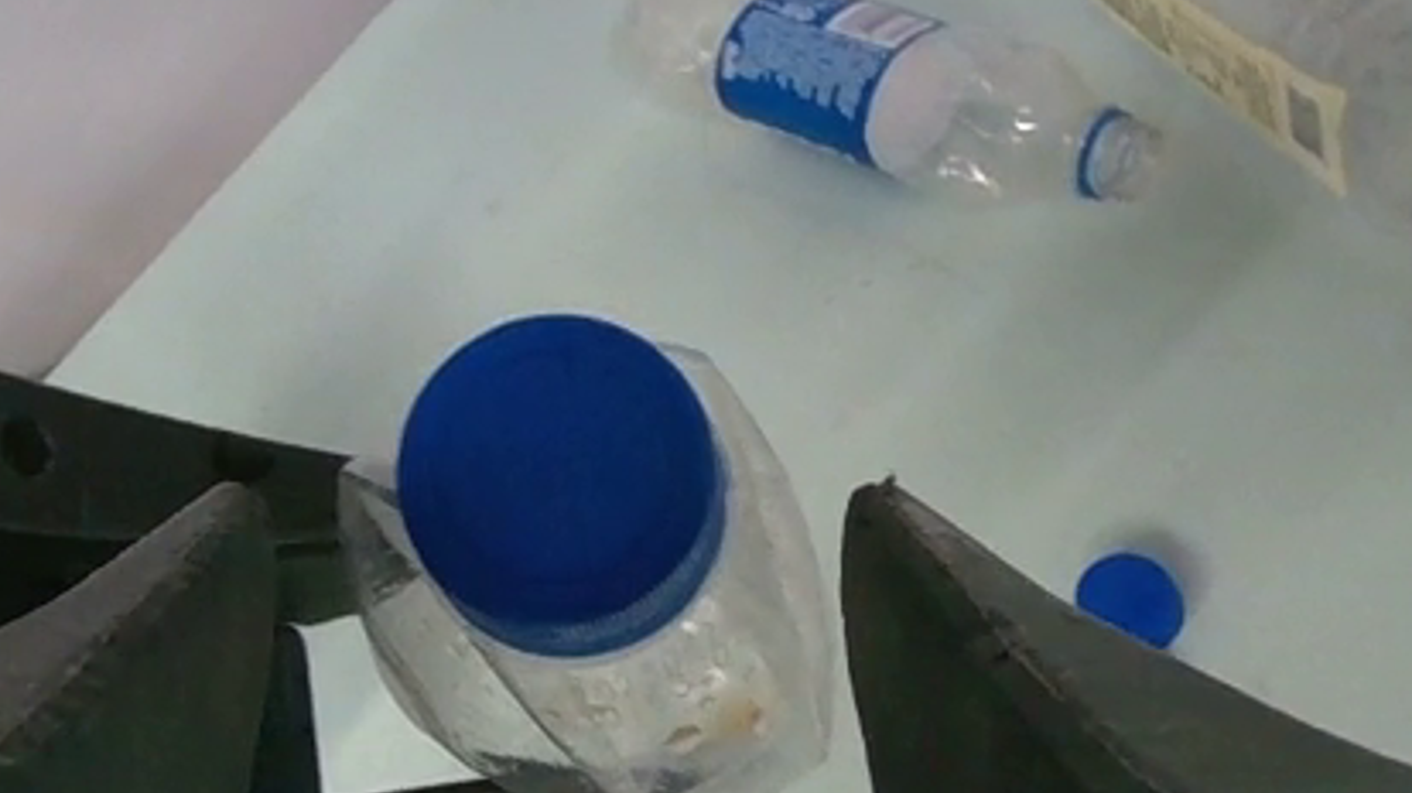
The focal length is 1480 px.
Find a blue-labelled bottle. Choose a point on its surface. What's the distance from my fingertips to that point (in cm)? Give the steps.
Where the fingertips would meet: pixel (552, 521), depth ≈ 14.9 cm
Blue-labelled bottle: pixel (965, 111), depth ≈ 50.6 cm
Forward = object depth - fingertip depth = 50.6 - 14.9 = 35.7 cm
Right of the fingertips ≈ 14.0 cm
Down from the fingertips ≈ -9.8 cm
Distance = √(forward² + right² + down²) = √(35.7² + 14.0² + (-9.8)²) = 39.6 cm
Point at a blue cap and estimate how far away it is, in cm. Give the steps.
Position in the image: (562, 493)
Edges: (410, 537), (712, 436)
Size in pixels = √((712 - 410)² + (537 - 436)²) = 318 px
Physical size ≈ 2.8 cm
Depth = focal length · physical size / size in pixels = 1480 · 2.8 / 318 = 13.0 cm
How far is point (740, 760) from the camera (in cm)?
17.1
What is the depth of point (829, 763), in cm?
46.2
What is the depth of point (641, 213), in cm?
62.2
